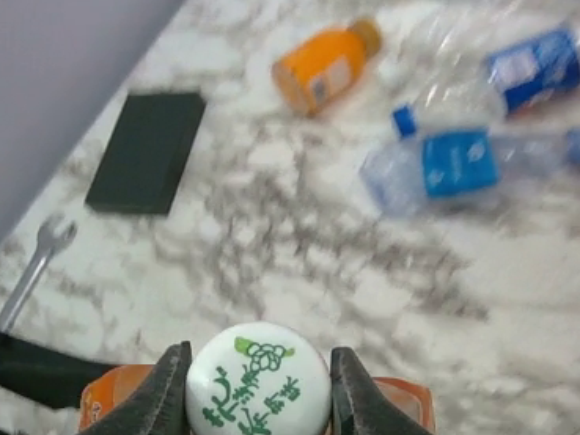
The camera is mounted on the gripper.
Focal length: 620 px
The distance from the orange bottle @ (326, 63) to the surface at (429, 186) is 185 millimeters.
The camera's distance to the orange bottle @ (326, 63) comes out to 642 millimeters.
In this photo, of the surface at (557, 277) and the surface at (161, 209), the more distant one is the surface at (161, 209).
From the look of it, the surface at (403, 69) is 654 millimeters from the camera.
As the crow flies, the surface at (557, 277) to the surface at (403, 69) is 270 millimeters.
